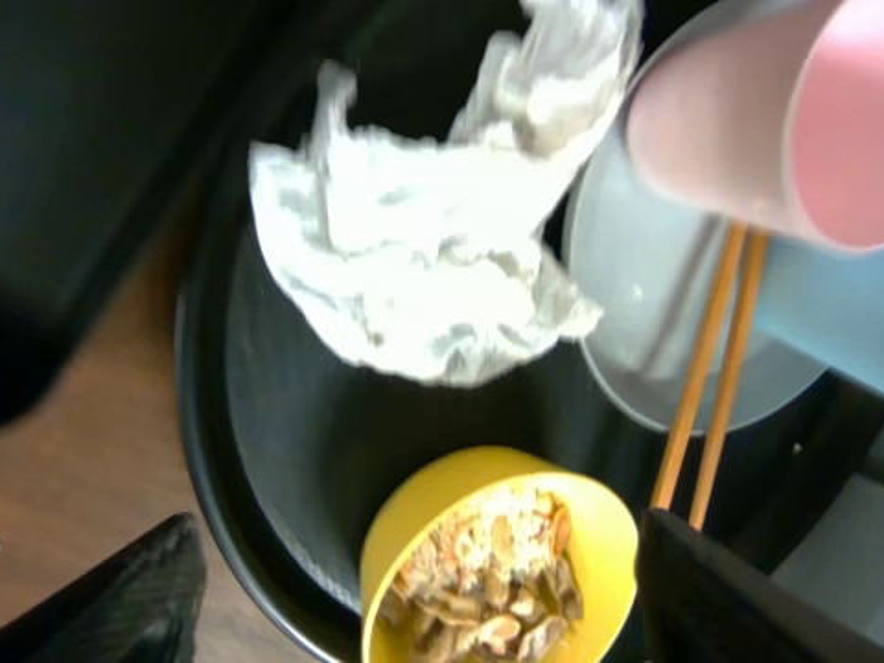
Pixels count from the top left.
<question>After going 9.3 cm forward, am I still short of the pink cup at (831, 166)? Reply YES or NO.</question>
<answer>YES.</answer>
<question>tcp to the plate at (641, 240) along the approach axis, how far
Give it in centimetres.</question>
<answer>The plate at (641, 240) lies ahead of the gripper tips, along the gripper axis, by 17.7 cm.</answer>
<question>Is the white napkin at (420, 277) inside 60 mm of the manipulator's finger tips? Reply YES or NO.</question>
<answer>NO.</answer>
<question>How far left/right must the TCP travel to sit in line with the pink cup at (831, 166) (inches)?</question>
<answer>Laterally, the pink cup at (831, 166) lies away from the gripper tips by 5.3 in to the right.</answer>
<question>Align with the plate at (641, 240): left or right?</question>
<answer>In this image, the plate at (641, 240) sits on the gripper's right.</answer>
